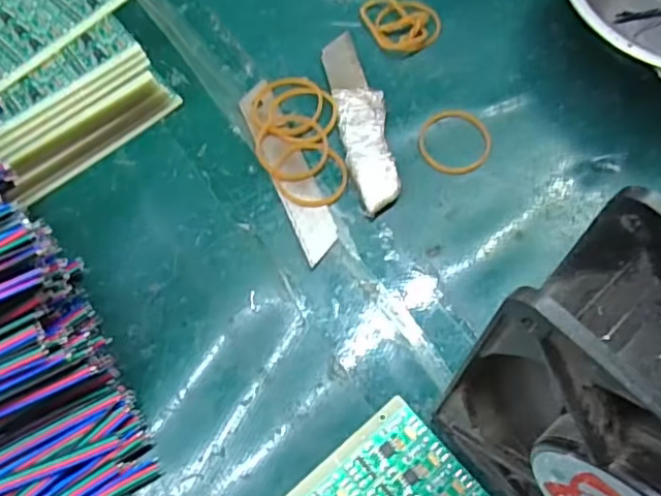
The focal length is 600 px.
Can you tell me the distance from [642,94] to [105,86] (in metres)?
0.246

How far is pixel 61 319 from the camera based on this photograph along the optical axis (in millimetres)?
207

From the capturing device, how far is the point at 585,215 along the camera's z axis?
0.255 m

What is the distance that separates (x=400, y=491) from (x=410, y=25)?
216 millimetres

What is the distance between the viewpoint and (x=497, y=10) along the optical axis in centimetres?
30.7

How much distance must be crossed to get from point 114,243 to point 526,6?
234mm

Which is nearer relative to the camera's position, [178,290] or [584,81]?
[178,290]

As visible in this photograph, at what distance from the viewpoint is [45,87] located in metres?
0.261

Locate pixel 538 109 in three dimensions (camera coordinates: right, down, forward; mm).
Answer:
(98, -65, 281)

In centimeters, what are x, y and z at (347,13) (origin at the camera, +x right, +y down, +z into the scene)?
(0.9, -12.0, 30.8)

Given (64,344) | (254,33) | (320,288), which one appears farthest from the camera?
(254,33)

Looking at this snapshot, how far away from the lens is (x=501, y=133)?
276 millimetres

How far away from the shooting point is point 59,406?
214 mm

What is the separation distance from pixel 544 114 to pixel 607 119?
28mm

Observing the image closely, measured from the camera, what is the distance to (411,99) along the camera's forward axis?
11.24 inches

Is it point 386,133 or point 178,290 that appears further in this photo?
point 386,133

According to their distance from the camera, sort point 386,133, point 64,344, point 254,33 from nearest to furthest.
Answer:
1. point 64,344
2. point 386,133
3. point 254,33

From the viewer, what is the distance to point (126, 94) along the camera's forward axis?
0.271 metres

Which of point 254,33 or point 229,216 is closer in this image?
point 229,216

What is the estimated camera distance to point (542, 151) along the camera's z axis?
0.889 ft

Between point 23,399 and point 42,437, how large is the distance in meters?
0.019

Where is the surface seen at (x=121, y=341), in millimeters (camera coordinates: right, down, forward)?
(-84, 38, 241)

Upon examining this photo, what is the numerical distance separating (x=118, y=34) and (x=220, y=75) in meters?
0.050
